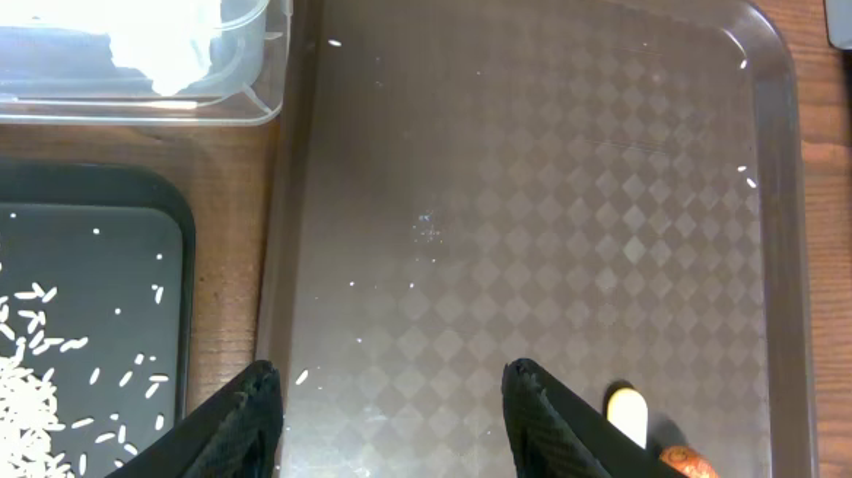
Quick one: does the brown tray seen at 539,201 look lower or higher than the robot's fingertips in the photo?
Higher.
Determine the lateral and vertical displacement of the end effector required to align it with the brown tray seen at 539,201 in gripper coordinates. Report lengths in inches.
3.1 in to the right and 1.2 in down.
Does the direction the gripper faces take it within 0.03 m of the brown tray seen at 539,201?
No.
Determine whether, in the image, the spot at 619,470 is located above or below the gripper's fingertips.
Below.
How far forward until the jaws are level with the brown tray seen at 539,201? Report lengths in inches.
6.1 in.
